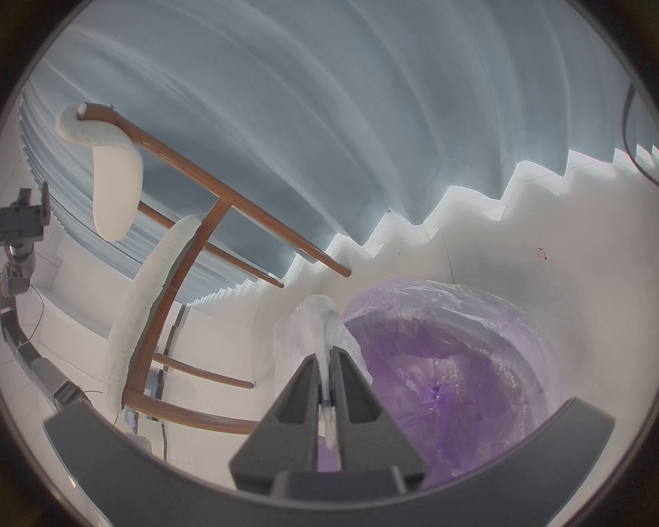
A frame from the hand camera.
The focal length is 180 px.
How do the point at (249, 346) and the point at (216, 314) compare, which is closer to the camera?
point at (249, 346)
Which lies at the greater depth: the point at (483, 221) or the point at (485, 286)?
point at (483, 221)
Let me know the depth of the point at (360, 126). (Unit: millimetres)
249
